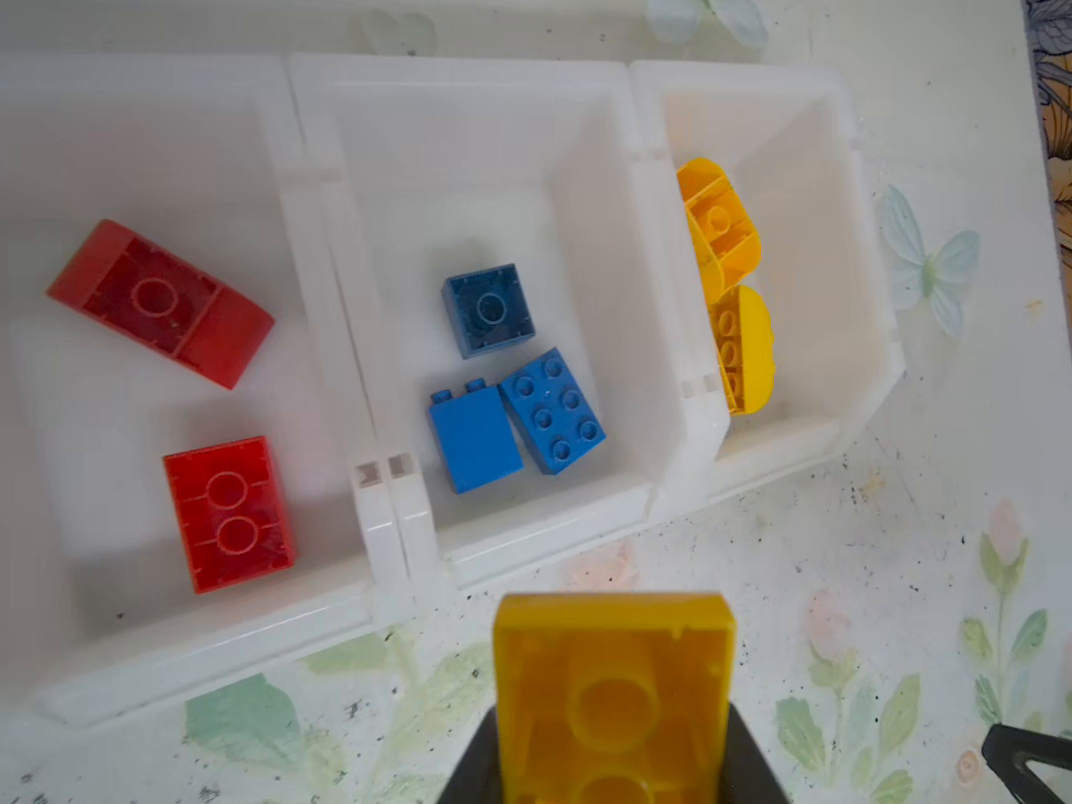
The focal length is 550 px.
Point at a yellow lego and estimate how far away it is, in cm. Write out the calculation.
Position in the image: (612, 666)
Opposite edges: (500, 763), (721, 763)
Apparent size = 721 - 500 = 221 px
True size ≈ 3.0 cm
Distance = focal length · true size / apparent size = 550 · 3.0 / 221 = 7.5 cm
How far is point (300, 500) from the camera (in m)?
0.228
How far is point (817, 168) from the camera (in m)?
0.277
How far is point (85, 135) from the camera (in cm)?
16.1
